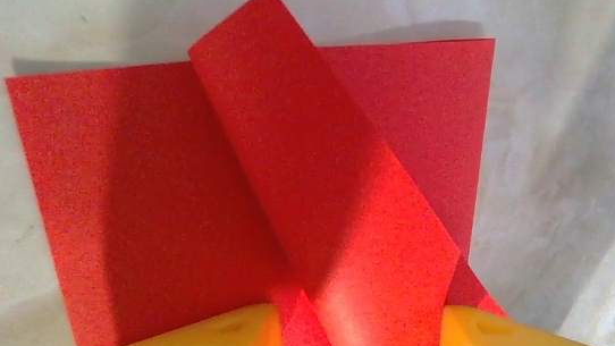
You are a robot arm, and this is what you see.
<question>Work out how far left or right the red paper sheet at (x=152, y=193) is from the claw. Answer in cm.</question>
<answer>The left/right displacement of the red paper sheet at (x=152, y=193) relative to the tool tip is 3.3 centimetres to the left.</answer>
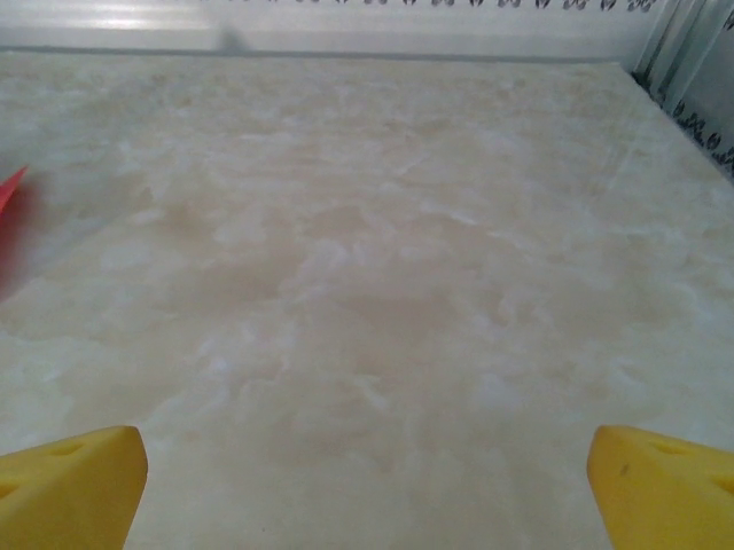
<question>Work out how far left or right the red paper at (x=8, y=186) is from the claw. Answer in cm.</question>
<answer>The left/right displacement of the red paper at (x=8, y=186) relative to the tool tip is 19.3 centimetres to the left.</answer>
